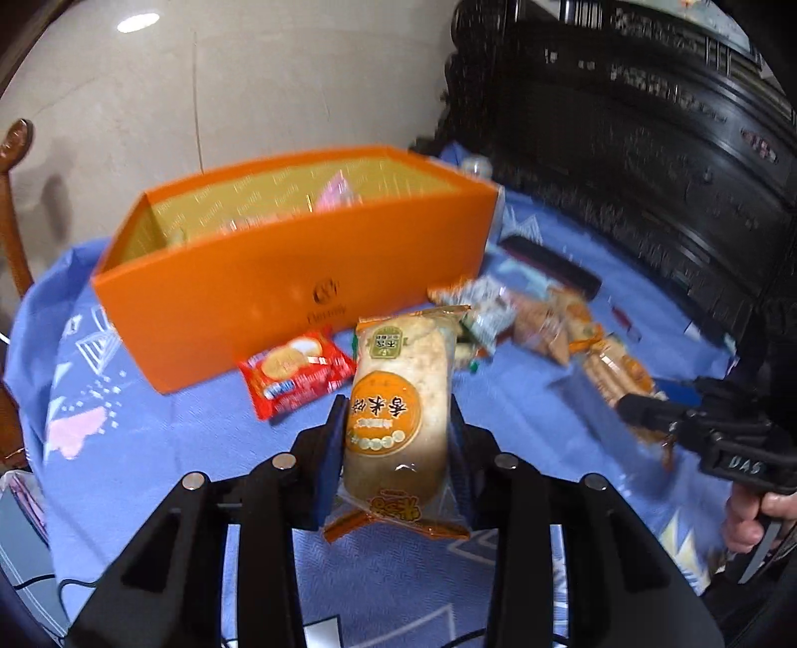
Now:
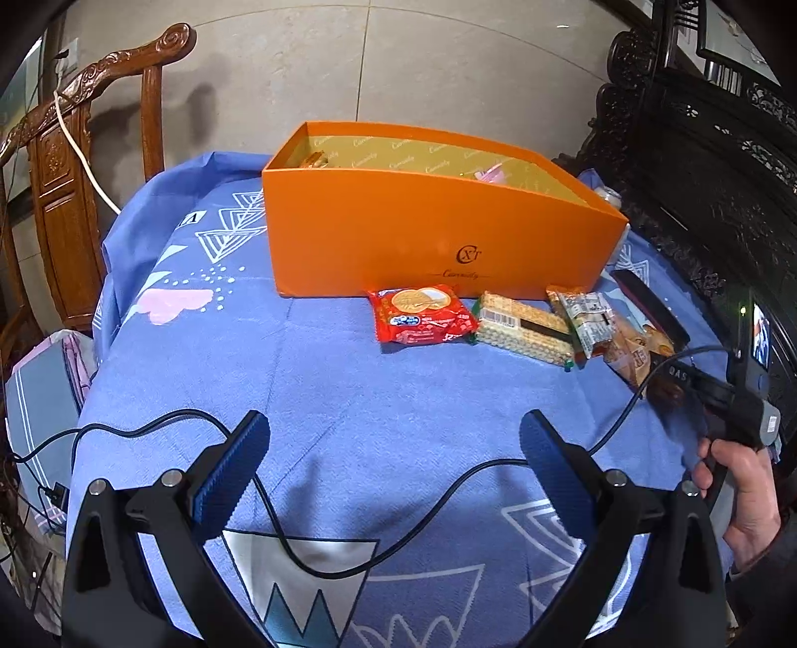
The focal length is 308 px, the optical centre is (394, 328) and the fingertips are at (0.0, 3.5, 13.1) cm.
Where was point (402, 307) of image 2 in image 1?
[273, 373]
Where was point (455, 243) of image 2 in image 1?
[309, 285]
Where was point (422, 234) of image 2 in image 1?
[272, 289]
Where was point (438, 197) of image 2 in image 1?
[278, 246]
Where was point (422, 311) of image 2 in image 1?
[294, 372]
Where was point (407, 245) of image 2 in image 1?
[260, 306]
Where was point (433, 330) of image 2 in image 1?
[312, 387]
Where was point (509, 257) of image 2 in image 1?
[375, 276]
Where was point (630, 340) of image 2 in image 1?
[535, 315]
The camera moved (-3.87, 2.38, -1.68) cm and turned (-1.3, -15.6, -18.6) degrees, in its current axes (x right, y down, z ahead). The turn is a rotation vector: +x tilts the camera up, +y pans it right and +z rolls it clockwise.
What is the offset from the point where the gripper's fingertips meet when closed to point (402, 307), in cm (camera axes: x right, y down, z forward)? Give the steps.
Match in image 1: (273, 373)
Lens distortion: too large to triangulate
Estimated depth ≈ 23.6 cm
Right of the camera = (x − centre x) × depth / focal length = (402 − 394) × 23.6 / 308 = 0.6 cm
Down from the camera = (y − centre y) × depth / focal length = (307 − 328) × 23.6 / 308 = -1.6 cm
Offset = (right, down, depth) − fingertips = (0.6, -1.6, 23.6) − (0.0, 3.5, 13.1) = (0.6, -5.1, 10.5) cm
Is that point where the fingertips would close? no
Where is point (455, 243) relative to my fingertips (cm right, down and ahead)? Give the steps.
Match in image 1: (309, 285)
Lens distortion: too large to triangulate
Estimated depth ≈ 23.5 cm
Right of the camera ≈ 4.9 cm
Down from the camera ≈ -6.8 cm
Offset = (right, down, depth) − fingertips = (4.9, -6.8, 23.5) − (0.0, 3.5, 13.1) = (4.9, -10.3, 10.4) cm
Is that point where the fingertips would close? no
